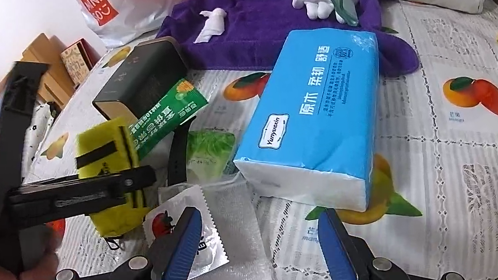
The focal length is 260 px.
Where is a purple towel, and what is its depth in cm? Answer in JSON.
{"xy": [267, 30], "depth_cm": 35.3}
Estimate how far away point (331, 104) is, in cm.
16.8
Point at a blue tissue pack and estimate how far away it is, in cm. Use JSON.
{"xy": [318, 118], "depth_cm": 16.5}
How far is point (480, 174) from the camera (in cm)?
15.7
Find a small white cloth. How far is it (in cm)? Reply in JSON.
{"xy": [213, 25], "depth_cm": 38.6}
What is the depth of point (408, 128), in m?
0.204
